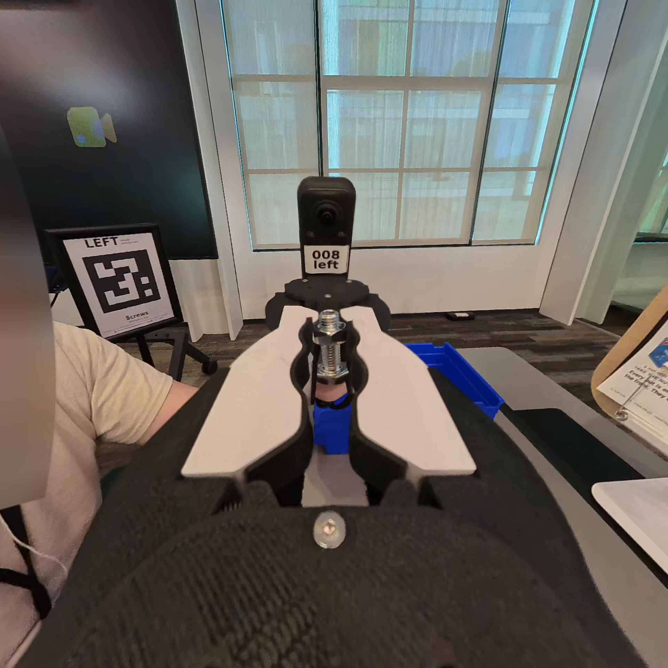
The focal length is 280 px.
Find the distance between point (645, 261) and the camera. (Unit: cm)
304.4 cm.
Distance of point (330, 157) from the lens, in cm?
257.9 cm.
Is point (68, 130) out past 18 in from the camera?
Yes.
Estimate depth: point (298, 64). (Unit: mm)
2304 mm.
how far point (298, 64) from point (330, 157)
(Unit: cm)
70.1 cm.
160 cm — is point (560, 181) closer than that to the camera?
No.
